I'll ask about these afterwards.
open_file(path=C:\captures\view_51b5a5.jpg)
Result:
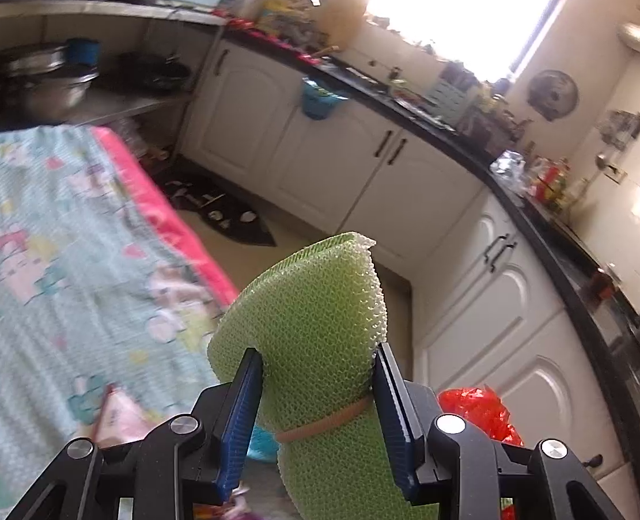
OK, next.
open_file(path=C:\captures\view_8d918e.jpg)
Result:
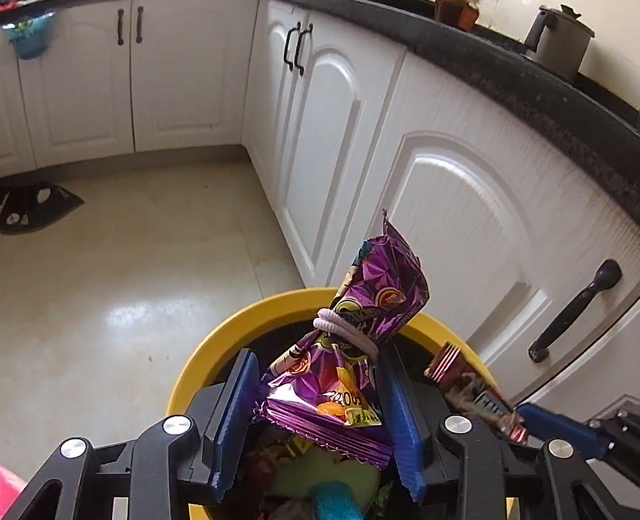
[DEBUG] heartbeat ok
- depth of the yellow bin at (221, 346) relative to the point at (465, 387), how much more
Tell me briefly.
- That's about 0.102 m.
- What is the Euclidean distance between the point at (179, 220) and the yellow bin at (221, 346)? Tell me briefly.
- Best guess: 0.944 m.
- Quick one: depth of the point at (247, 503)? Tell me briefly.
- Depth: 0.320 m.
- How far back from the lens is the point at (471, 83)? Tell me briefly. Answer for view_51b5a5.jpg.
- It's roughly 1.610 m from the lens.
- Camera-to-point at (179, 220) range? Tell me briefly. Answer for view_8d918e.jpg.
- About 1.093 m.
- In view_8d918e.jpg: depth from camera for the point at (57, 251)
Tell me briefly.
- The point at (57, 251) sits about 0.890 m away.
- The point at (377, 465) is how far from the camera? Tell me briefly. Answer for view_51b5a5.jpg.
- Around 0.106 m.
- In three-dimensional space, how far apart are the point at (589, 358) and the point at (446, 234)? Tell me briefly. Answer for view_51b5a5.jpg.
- 1.038 m or so.
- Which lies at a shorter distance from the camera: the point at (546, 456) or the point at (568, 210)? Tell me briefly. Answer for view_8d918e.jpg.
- The point at (546, 456) sits closer.
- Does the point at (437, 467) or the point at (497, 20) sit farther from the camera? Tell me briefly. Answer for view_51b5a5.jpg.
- The point at (497, 20) lies farther out.
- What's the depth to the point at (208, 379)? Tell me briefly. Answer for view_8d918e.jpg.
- It's about 0.238 m away.
